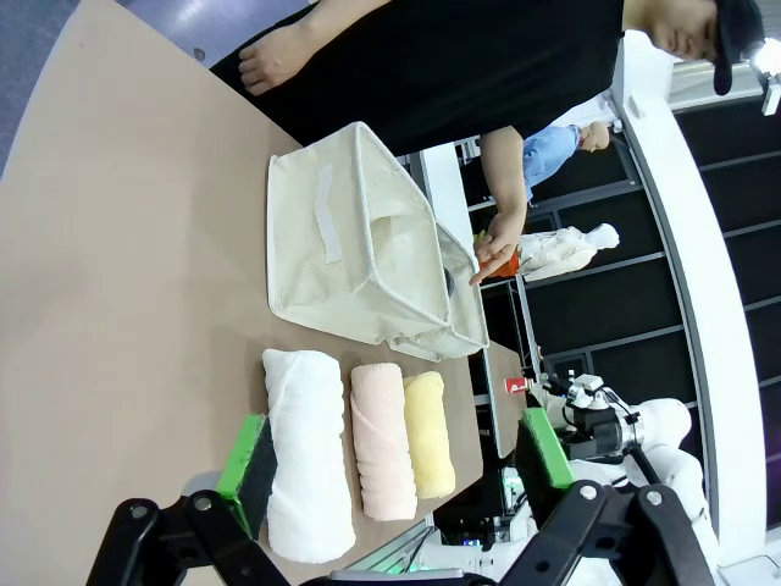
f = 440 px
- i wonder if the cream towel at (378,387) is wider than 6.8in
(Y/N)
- N
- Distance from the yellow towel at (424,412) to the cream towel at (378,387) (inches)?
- 6.4in
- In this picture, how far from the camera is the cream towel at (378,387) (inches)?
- 22.7in
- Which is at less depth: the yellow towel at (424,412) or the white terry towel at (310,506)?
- the white terry towel
